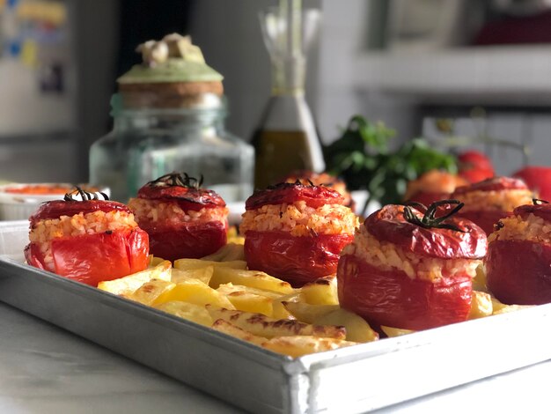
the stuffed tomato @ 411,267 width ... 0.09 meters
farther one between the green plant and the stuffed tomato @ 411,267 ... the green plant
